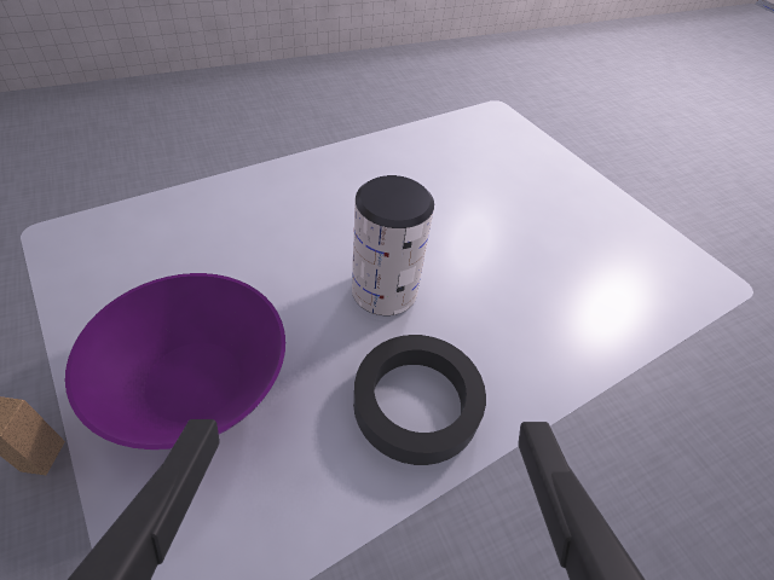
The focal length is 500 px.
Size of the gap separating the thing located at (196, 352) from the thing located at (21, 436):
2cm
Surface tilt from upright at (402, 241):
0°
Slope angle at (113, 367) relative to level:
47°
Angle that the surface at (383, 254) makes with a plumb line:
0°
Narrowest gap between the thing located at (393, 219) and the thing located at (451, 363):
4cm
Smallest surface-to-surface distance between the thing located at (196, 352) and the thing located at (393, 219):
8cm
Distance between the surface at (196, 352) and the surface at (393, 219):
21cm
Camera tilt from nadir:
41°
